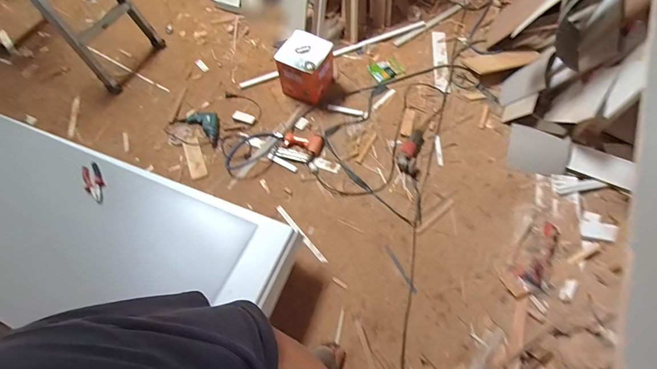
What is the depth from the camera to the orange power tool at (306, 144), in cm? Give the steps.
Edge pixels: (284, 135), (323, 148)
Real size parallel to the image plane ~ 20.6 cm
Apparent size = sqrt((323 - 284)**2 + (148 - 135)**2) = 41 px
Focal length ~ 340 px
Depth = focal length * real size / apparent size = 340 * 20.6 / 41 = 170.8 cm
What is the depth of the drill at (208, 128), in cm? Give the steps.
Edge pixels: (186, 116), (217, 145)
Real size parallel to the image plane ~ 22.3 cm
Apparent size = sqrt((217 - 186)**2 + (145 - 116)**2) = 42 px
Depth = focal length * real size / apparent size = 340 * 22.3 / 42 = 180.5 cm
